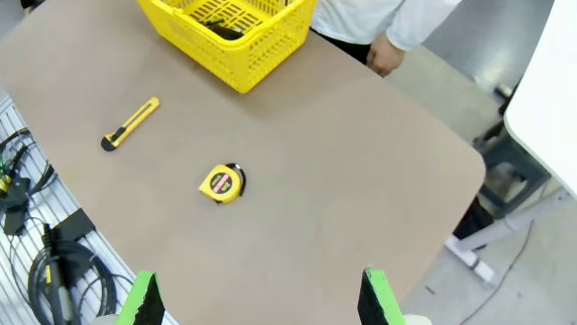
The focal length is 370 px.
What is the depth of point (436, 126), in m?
0.65
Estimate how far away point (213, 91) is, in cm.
71.0
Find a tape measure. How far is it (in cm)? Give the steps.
Pixel: (224, 184)
Endpoints: (213, 199), (239, 165)
Apparent size = √((239 - 213)² + (199 - 165)²) = 43 px
Actual size ≈ 7.4 cm
Depth = focal length · actual size / apparent size = 370 · 7.4 / 43 = 63.7 cm
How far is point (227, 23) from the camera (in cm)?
77.4
